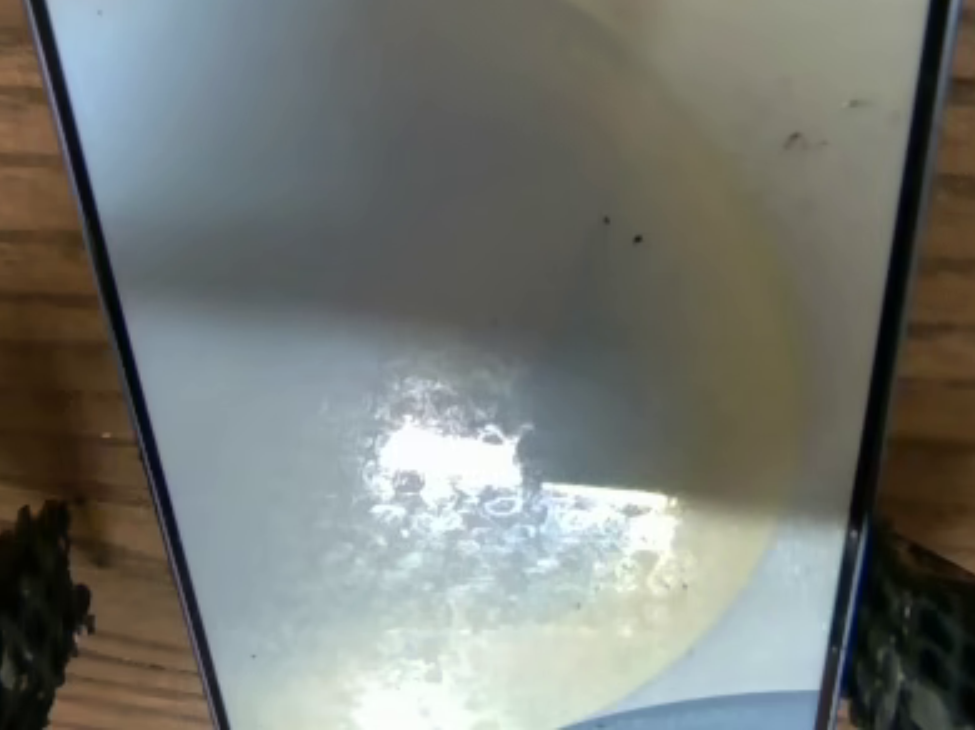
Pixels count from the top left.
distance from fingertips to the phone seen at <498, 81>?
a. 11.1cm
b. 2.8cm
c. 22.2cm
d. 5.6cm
d
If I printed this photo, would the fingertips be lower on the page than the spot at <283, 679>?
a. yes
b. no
b
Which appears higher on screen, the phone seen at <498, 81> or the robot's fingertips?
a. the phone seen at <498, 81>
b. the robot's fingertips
a
